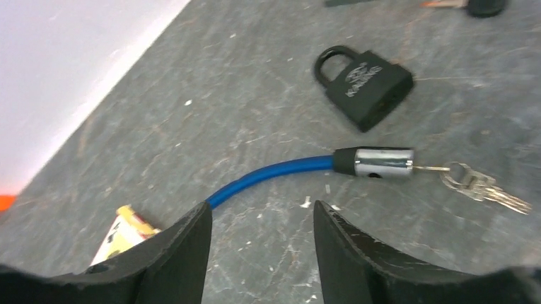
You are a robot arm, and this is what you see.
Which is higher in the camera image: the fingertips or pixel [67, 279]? In the camera image, the fingertips appear higher than pixel [67, 279].
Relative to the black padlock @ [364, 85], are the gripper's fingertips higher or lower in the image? The gripper's fingertips are lower in the image.
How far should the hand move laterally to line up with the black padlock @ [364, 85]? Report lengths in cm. For the black padlock @ [364, 85]: 8.1 cm to the right.
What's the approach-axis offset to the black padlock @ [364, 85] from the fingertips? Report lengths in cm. Around 12.5 cm to go.
